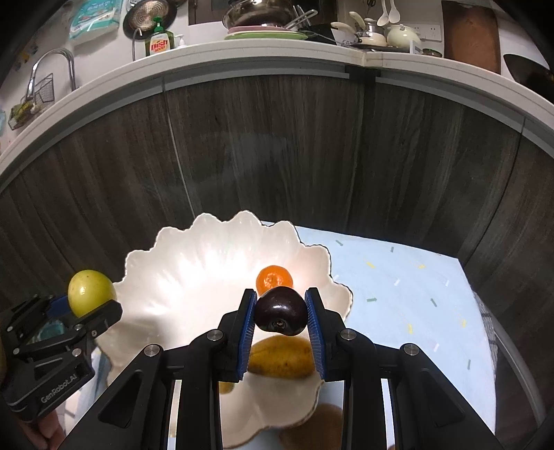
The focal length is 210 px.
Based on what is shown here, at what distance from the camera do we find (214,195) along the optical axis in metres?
0.448

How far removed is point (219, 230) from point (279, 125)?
0.265 m

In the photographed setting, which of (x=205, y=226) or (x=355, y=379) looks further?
(x=205, y=226)

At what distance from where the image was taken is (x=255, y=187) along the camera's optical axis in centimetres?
47.9

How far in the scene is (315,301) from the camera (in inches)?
4.06

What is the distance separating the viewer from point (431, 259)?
30.5 centimetres

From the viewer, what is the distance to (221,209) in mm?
477

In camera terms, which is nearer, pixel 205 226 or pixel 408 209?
pixel 205 226

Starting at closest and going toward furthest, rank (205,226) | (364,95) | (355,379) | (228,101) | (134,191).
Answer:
(355,379) → (205,226) → (228,101) → (134,191) → (364,95)

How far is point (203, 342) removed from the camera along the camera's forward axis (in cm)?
6.9

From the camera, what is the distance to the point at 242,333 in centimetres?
7.8

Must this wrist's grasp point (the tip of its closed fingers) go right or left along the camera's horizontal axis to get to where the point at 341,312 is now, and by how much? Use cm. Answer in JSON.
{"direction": "right", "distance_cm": 6.0}

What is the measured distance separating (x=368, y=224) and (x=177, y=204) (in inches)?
19.94

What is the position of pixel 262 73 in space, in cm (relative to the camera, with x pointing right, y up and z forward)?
(-3.3, 31.7, 31.9)

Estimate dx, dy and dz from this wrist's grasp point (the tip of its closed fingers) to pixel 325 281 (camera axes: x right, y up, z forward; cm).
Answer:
(5.0, -1.1, 10.3)

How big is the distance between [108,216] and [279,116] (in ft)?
1.409

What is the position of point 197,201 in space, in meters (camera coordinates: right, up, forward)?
(-0.180, 0.081, 0.440)

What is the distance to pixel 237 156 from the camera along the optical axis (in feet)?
1.356

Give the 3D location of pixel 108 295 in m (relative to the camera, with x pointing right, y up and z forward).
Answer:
(-0.139, -0.046, 0.128)

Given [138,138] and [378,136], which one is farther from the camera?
[378,136]

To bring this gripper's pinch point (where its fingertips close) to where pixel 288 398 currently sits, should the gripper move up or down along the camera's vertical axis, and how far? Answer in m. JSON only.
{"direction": "down", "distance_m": 0.110}

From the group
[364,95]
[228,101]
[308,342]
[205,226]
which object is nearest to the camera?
[308,342]

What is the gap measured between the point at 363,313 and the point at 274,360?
0.455 feet

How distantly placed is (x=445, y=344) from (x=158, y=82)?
0.602m

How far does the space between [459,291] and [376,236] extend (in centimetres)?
33.2

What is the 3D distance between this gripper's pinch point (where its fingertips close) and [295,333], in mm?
27

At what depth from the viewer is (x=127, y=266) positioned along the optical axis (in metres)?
0.233
